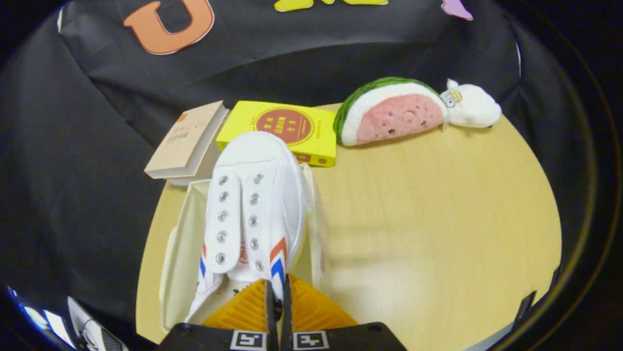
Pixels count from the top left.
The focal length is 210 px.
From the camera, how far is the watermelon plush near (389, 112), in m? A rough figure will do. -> 0.41
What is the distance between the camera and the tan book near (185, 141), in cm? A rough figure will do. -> 44
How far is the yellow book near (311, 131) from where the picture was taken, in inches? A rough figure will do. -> 18
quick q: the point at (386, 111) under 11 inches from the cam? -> No
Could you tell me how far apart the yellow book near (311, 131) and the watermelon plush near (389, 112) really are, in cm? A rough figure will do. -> 18
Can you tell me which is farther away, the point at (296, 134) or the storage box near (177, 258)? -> point at (296, 134)
